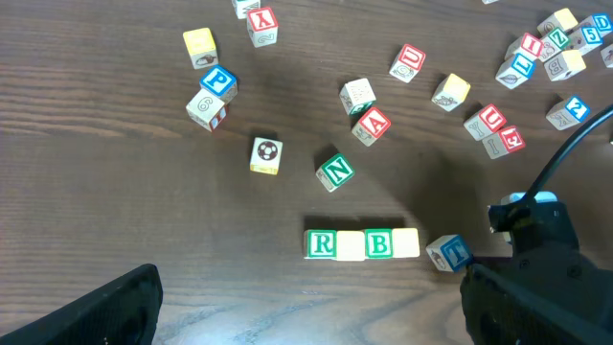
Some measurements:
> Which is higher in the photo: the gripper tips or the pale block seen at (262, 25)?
the pale block seen at (262, 25)
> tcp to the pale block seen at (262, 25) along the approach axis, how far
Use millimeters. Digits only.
334
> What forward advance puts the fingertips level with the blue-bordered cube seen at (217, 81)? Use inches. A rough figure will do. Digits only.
11
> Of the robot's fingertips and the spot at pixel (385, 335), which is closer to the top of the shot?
the robot's fingertips
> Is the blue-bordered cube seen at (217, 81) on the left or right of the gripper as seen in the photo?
left
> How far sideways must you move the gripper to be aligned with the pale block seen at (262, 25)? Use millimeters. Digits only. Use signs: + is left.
54
